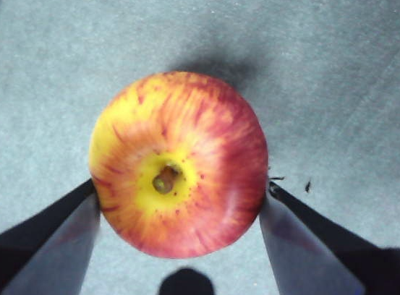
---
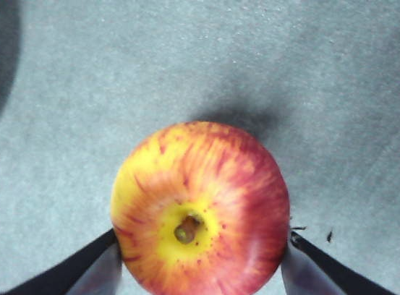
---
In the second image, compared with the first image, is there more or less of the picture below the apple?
less

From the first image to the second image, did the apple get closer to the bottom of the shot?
yes

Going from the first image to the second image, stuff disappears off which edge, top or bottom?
bottom

